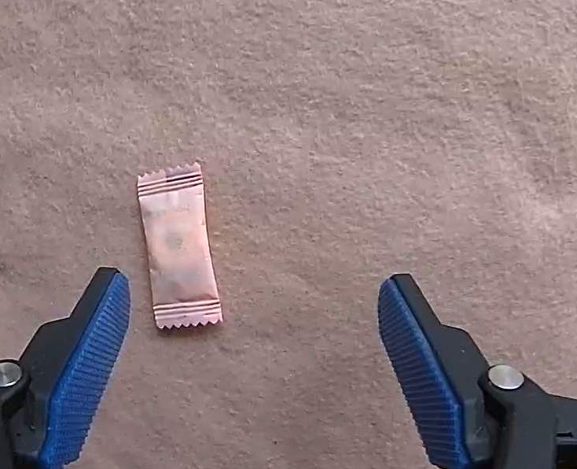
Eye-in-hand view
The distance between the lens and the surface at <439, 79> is 14 cm.
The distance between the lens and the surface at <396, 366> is 11 cm.
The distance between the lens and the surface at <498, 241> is 14 cm.
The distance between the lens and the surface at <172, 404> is 15 cm.
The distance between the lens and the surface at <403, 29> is 14 cm.
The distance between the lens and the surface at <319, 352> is 15 cm.
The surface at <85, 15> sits 16 cm from the camera.
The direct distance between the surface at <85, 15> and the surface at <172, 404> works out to 14 cm.
